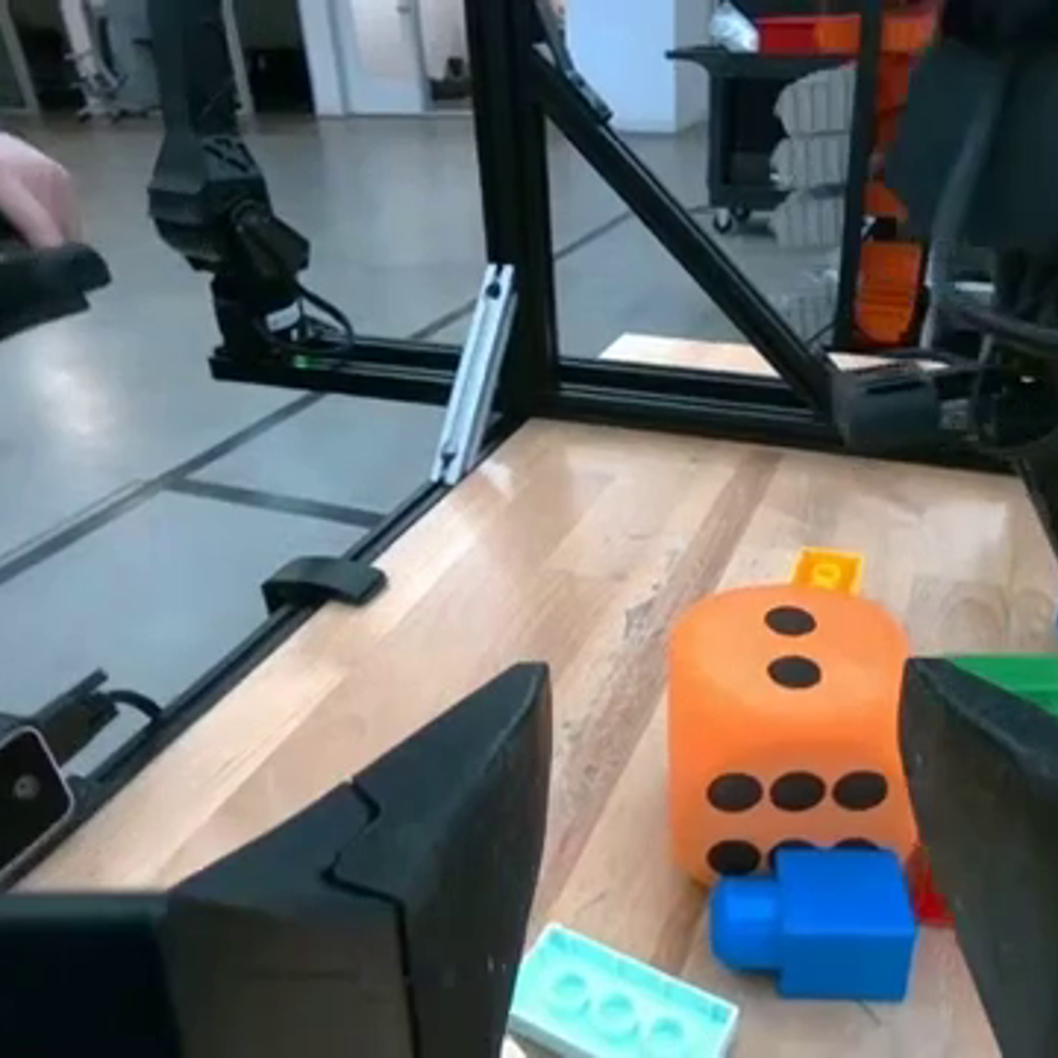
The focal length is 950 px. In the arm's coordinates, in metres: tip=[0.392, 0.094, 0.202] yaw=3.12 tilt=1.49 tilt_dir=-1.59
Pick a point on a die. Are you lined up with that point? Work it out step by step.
Die: at (789, 721)
Spot straight below the gripper: below the picture
Offset right in the picture ≈ 0.034 m
Offset up in the picture ≈ 0.140 m
Picture right, in the arm's axes = (cos(yaw), sin(yaw)) = (cos(3.12), sin(3.12)) = (-1.000, 0.022)
Picture up, in the arm's axes = (-sin(yaw), cos(yaw)) = (-0.022, -1.000)
Move = offset right × picture right + offset up × picture up = 0.034 × (-1.000, 0.022) + 0.140 × (-0.022, -1.000) = (-0.037, -0.139) m
Goal = tip + move = (0.392, 0.094) + (-0.037, -0.139) = (0.355, -0.045) m
Length of the move = √((-0.037)² + (-0.139)²) = 0.144 m
Lined up (within 0.02 m)? 0.144 ≥ 0.02, so no
